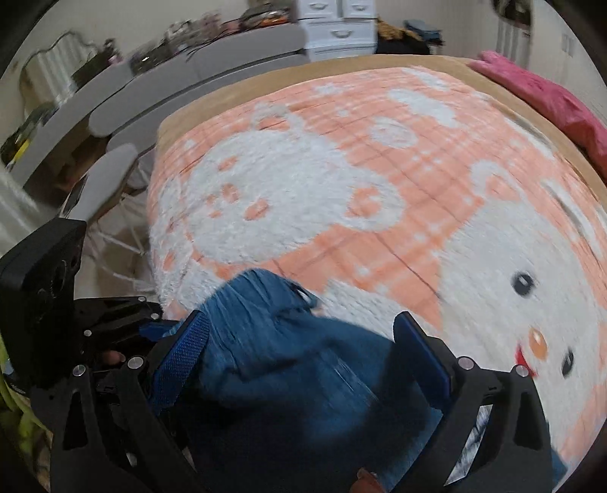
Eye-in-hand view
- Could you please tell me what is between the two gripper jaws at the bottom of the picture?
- It is a piece of blue denim clothing.
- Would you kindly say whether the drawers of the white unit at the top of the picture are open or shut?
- The drawers of the white unit are shut.
- So how far is the pants near (288, 364) from the point near (213, 76)? Roughly is fine. Spell it out.
- Forty-eight inches
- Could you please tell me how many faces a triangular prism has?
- Five faces.
- For this image, is the surface at (184, 338) less than 5 inches away from the camera? Reply YES or NO.
- YES
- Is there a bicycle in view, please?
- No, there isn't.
